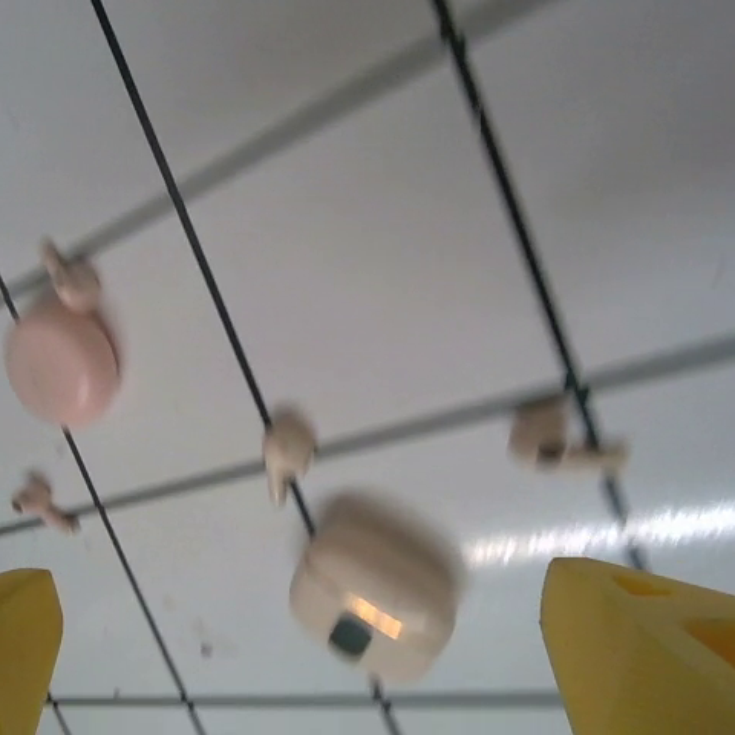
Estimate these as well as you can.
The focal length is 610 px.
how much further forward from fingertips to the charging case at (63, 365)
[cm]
Approximately 14.3 centimetres.
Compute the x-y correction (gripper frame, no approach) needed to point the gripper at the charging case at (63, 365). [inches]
Move 3.5 inches left and 1.1 inches down.
